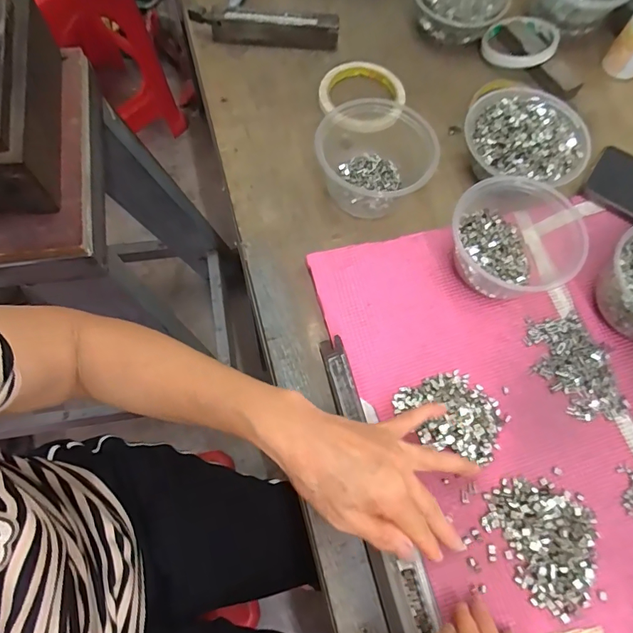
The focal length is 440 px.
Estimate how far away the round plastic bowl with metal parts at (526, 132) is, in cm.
45.8
